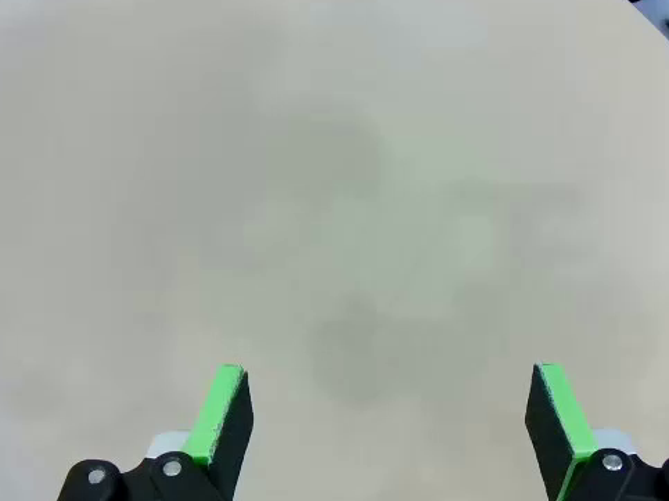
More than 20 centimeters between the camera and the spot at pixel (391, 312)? yes
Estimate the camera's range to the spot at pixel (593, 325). Maybe 27.5 centimeters.
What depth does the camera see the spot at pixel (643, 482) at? Roughly 9.1 centimeters from the viewpoint.
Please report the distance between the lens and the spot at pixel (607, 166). The spot at pixel (607, 166) sits about 28.6 centimeters away.
